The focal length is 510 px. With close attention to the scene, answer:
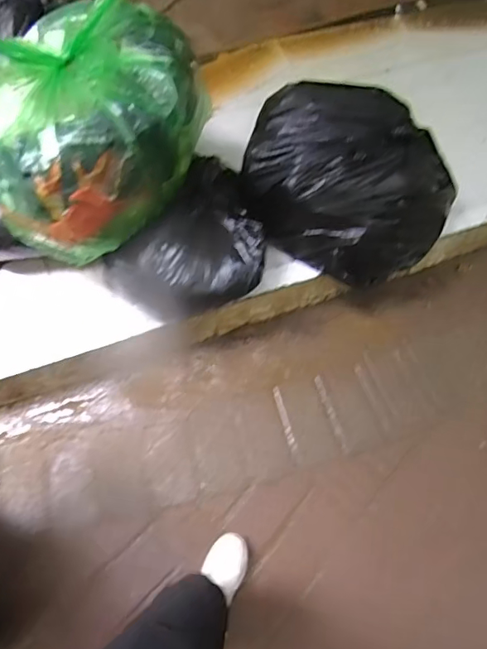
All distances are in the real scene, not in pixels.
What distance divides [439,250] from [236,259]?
59.8 centimetres

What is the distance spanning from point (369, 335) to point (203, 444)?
530 millimetres

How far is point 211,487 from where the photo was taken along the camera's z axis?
4.034 feet

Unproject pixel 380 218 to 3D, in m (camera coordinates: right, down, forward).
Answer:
(0.311, -0.240, 1.146)

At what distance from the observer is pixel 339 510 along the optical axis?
47.68 inches

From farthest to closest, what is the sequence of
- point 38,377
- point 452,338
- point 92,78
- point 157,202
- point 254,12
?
1. point 254,12
2. point 452,338
3. point 38,377
4. point 157,202
5. point 92,78

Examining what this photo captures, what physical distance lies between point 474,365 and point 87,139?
106.9 centimetres

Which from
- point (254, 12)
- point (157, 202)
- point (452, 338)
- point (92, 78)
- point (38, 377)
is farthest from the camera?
point (254, 12)

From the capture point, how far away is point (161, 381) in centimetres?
129.0

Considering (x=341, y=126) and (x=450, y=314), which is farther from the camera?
(x=450, y=314)

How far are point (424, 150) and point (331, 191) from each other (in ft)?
0.802

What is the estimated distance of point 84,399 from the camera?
1296 mm

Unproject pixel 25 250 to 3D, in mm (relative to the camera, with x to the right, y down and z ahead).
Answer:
(-505, -172, 1170)

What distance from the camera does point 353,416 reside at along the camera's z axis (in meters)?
1.278

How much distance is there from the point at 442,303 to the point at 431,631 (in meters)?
0.799

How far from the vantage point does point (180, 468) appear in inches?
48.95

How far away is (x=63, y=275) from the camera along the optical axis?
4.308 ft

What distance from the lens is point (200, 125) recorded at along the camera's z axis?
114.7cm

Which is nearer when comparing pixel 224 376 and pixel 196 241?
pixel 196 241

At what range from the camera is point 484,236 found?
4.601ft

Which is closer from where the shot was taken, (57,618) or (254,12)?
(57,618)

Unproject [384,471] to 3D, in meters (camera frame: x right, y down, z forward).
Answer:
(0.342, 0.356, 1.222)

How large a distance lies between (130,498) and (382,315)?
31.97 inches
